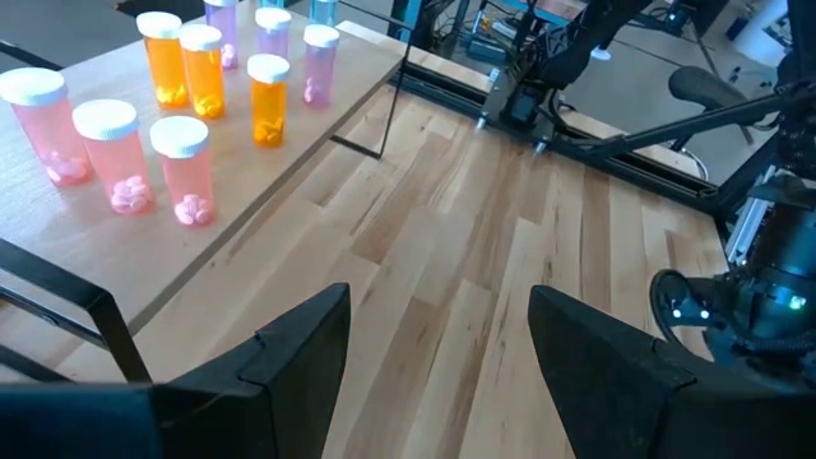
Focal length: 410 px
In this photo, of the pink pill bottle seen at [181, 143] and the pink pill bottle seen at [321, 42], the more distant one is the pink pill bottle seen at [321, 42].
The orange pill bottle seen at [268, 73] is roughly 2.2 centimetres across.
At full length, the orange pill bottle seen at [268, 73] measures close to 6.3 centimetres.
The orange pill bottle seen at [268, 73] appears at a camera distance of 26.4 centimetres.
